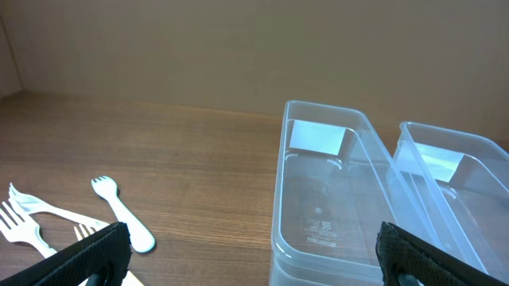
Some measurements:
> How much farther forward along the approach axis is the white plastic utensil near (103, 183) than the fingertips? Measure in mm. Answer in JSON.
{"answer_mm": 221}
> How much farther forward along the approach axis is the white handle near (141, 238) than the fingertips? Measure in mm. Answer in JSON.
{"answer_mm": 136}
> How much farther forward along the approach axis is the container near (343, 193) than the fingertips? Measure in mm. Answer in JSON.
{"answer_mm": 250}
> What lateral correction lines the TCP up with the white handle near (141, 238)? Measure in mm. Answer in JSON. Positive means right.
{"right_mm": -124}
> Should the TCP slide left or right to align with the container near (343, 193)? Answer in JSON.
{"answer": "right"}
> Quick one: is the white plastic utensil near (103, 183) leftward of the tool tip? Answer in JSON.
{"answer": true}
